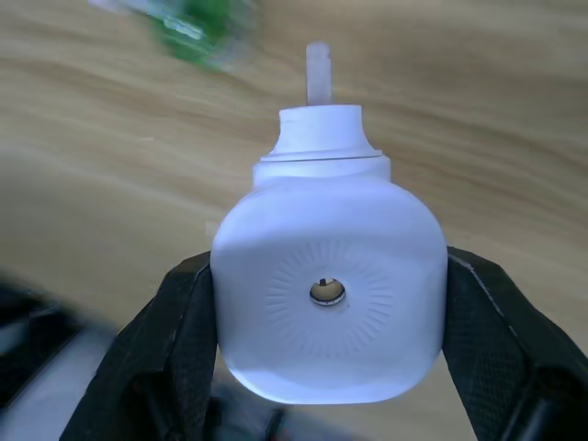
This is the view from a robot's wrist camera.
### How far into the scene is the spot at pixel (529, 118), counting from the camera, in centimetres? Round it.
14 centimetres

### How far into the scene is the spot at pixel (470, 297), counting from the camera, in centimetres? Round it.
8 centimetres

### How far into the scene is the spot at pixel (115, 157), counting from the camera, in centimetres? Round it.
21 centimetres

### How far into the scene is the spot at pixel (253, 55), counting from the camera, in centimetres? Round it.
17 centimetres

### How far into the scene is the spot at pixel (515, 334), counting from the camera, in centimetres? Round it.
6 centimetres

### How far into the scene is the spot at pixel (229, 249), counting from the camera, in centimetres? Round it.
8 centimetres

